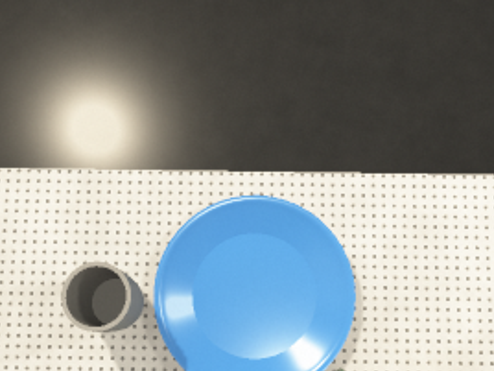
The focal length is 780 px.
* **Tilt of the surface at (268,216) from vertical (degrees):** 67
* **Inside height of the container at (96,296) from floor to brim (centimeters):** 10.0
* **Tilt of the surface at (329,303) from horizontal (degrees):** 22
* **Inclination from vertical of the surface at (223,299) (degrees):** 90
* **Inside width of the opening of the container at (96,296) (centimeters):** 5.0
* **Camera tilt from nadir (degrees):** 11
